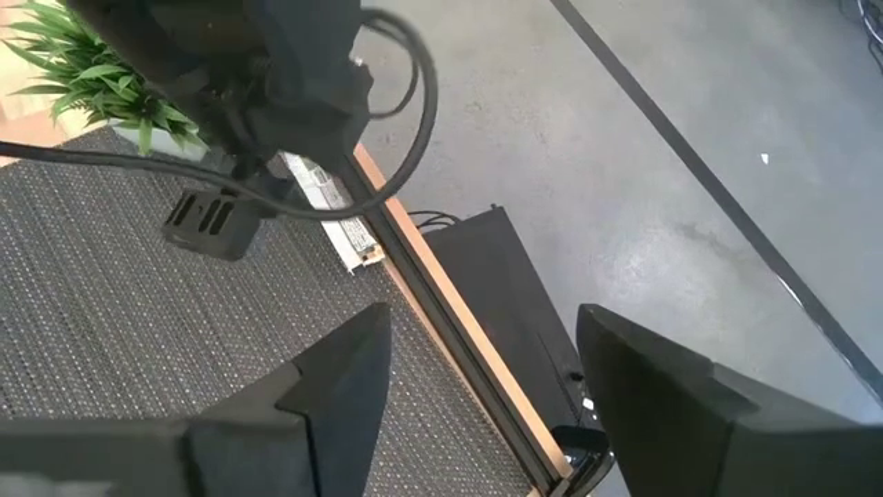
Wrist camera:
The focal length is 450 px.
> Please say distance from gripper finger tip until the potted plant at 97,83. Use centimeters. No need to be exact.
About 35 cm
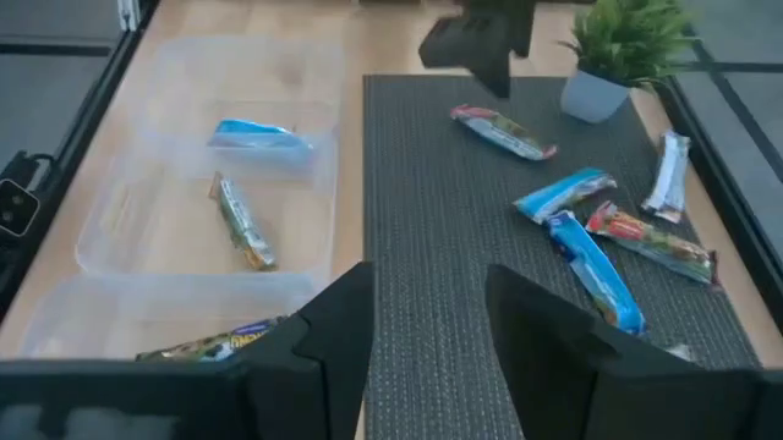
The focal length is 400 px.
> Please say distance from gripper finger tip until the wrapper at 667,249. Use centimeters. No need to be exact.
About 38 cm
